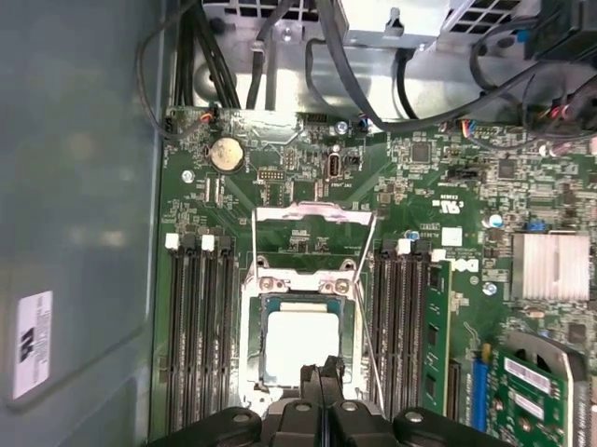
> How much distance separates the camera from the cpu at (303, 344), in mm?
223mm
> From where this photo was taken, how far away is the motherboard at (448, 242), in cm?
23.8cm
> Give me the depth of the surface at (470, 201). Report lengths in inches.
9.4in
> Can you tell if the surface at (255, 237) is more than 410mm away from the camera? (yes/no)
no
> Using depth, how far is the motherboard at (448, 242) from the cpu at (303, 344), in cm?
11.3cm
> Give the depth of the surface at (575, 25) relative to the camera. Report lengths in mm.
168mm
